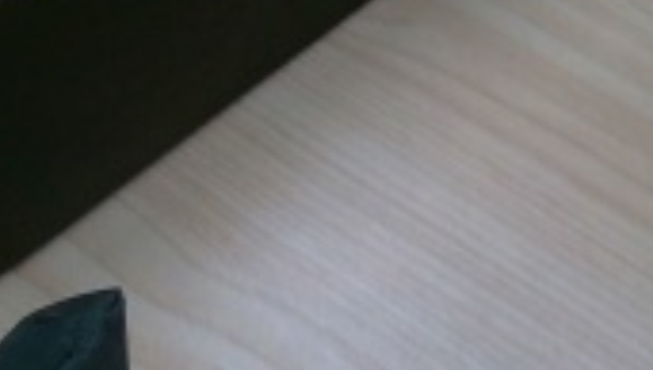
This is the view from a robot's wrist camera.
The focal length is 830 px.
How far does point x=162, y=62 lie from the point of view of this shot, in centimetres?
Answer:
18.8 cm
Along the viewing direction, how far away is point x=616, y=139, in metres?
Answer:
0.218 m
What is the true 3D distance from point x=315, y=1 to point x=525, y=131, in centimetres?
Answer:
6.5 cm
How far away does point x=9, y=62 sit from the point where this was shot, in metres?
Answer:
0.154 m
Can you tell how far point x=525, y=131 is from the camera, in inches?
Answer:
8.6 in
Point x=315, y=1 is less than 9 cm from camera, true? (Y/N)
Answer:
N
